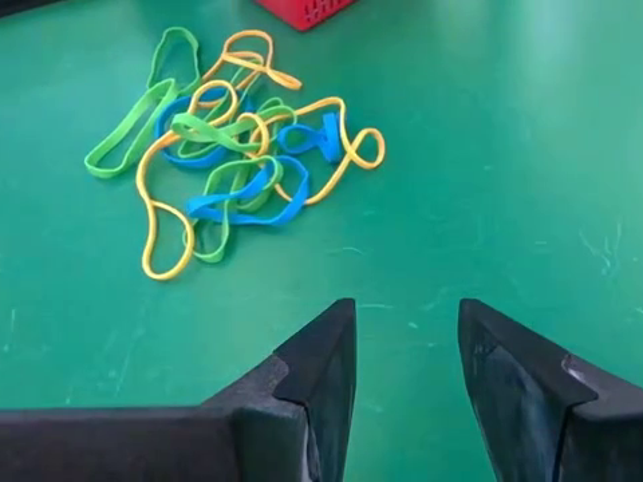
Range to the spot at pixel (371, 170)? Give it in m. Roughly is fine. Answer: Around 0.24m
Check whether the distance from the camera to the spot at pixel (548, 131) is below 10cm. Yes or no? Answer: No
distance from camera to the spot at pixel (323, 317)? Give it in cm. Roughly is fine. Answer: Around 9cm
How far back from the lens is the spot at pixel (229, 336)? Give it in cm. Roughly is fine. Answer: Around 20cm
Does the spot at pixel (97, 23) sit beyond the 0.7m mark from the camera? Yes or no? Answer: No
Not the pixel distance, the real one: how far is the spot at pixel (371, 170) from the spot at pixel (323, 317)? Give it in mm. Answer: Around 155mm
